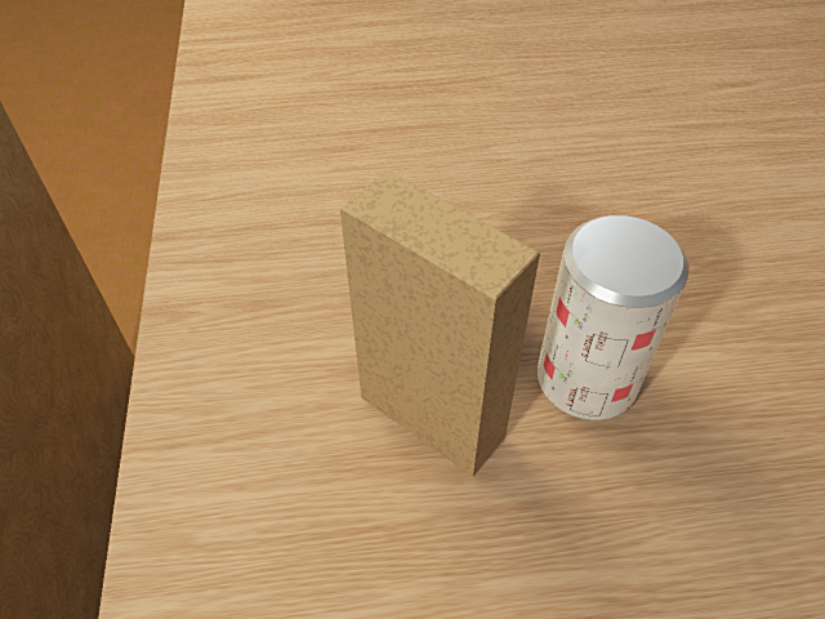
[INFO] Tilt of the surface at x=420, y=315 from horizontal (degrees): 90
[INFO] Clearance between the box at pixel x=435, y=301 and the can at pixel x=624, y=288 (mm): 38
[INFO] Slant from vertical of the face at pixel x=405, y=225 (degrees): 90
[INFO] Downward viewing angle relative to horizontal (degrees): 51
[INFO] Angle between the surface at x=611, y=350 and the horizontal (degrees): 90
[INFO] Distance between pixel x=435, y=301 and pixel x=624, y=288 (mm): 104
